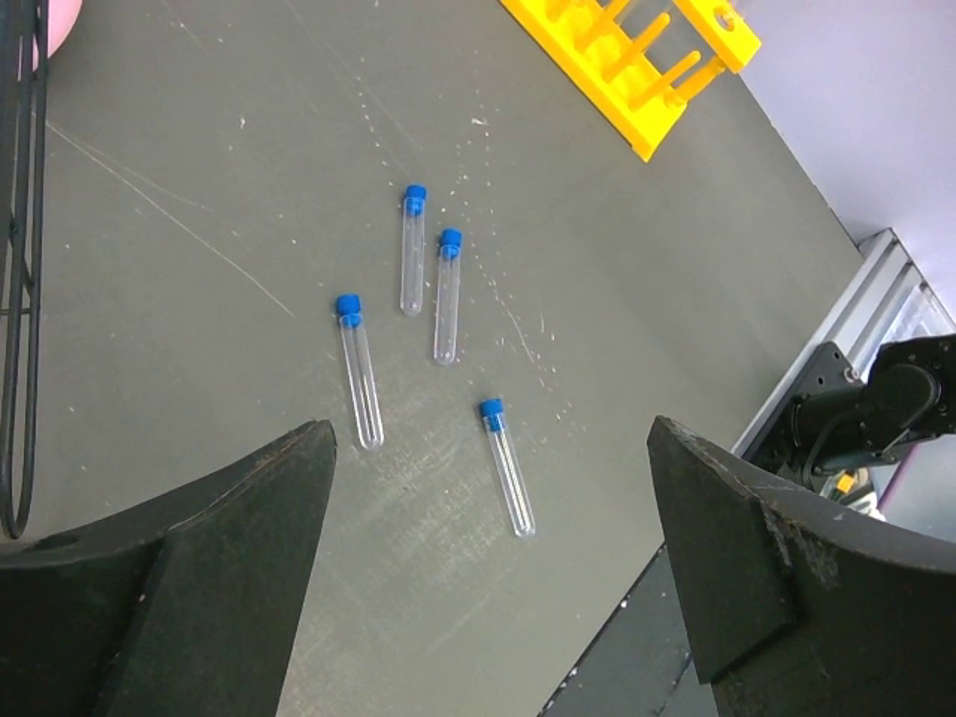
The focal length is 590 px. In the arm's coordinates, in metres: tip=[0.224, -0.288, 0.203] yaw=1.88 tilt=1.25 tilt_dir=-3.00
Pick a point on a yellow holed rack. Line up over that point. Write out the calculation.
Yellow holed rack: at (605, 60)
Where the gripper would land: (334, 501)
Error right in the picture ≈ 0.181 m
Error up in the picture ≈ 0.358 m
Picture right, in the arm's axes = (cos(yaw), sin(yaw)) = (cos(1.88), sin(1.88)) = (-0.304, 0.953)
Picture up, in the arm's axes = (-sin(yaw), cos(yaw)) = (-0.953, -0.304)
Move = error right × picture right + error up × picture up = 0.181 × (-0.304, 0.953) + 0.358 × (-0.953, -0.304) = (-0.396, 0.064) m
New position = tip + move = (0.224, -0.288) + (-0.396, 0.064) = (-0.172, -0.224) m
Length of the move = √((-0.396)² + 0.064²) = 0.401 m
Lined up before moving (within 0.02 m)? 0.401 ≥ 0.02, so no
